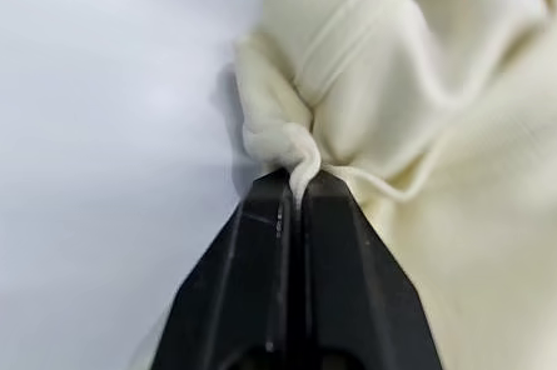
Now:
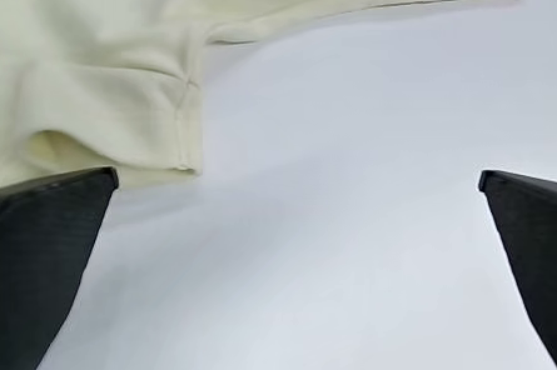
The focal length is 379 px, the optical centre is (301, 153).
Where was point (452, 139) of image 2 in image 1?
out of view
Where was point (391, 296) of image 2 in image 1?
out of view
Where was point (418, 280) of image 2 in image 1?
out of view
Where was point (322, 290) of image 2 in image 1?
out of view
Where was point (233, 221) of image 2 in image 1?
out of view
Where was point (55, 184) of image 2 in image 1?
on the gripper
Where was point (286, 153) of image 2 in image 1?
out of view
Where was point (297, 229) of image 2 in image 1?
out of view
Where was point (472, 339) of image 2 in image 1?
out of view
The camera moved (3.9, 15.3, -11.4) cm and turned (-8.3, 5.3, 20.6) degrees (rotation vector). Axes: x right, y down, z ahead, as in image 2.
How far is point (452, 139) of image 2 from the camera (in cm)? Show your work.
Match in image 1: out of view, so can't triangulate
Depth ≈ 22.8 cm
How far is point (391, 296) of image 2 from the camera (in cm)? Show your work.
Match in image 1: out of view, so can't triangulate
Depth ≈ 18.7 cm
